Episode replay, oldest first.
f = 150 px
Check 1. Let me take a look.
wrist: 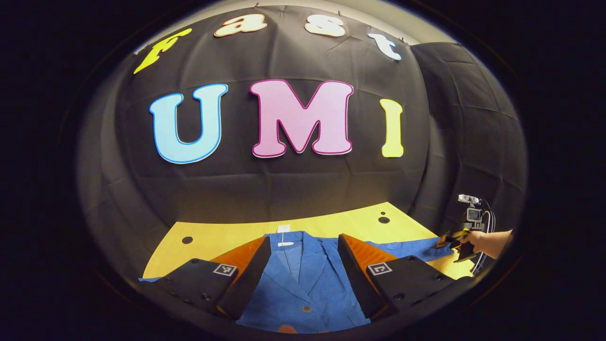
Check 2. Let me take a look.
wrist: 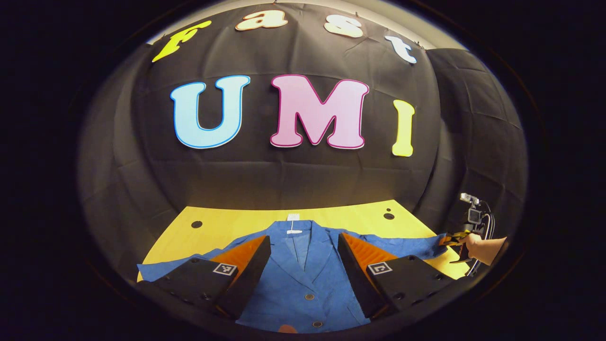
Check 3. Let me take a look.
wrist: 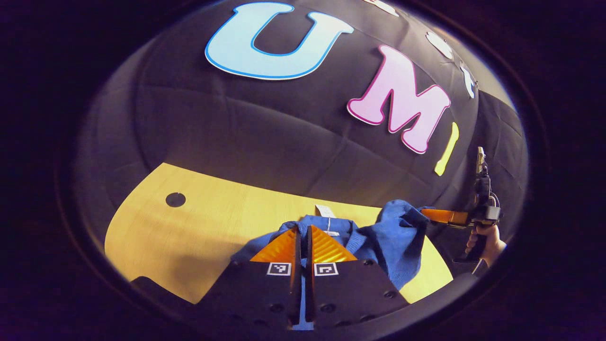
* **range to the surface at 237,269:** 65 millimetres
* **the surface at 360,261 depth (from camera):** 72 millimetres
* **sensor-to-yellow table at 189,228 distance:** 274 millimetres
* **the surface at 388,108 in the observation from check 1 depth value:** 523 millimetres
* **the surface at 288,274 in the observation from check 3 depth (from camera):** 65 millimetres
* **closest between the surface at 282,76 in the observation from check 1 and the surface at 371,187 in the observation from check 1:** the surface at 282,76 in the observation from check 1
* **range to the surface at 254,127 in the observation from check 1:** 465 millimetres
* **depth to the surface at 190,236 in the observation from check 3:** 259 millimetres
